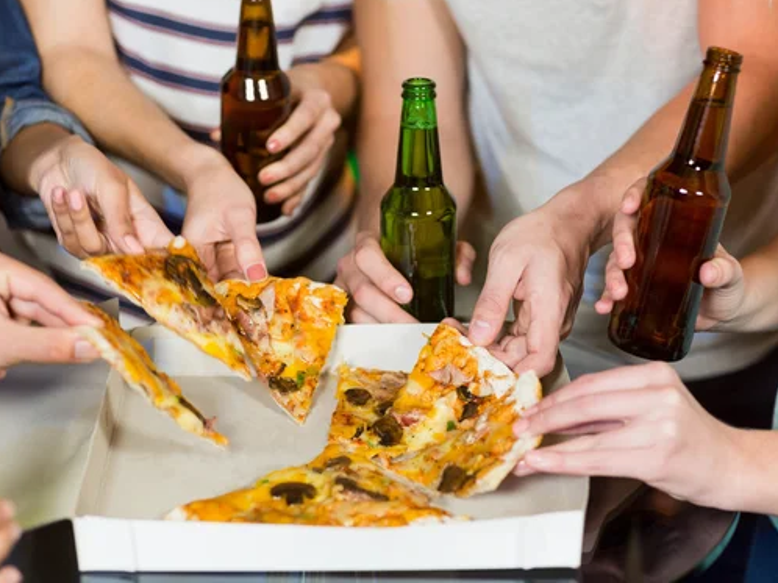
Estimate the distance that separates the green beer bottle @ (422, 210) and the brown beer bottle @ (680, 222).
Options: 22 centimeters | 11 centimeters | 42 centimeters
22 centimeters
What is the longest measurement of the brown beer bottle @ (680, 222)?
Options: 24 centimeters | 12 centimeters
24 centimeters
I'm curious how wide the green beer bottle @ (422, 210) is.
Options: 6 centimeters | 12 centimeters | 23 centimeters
6 centimeters
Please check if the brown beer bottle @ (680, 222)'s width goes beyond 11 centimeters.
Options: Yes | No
No
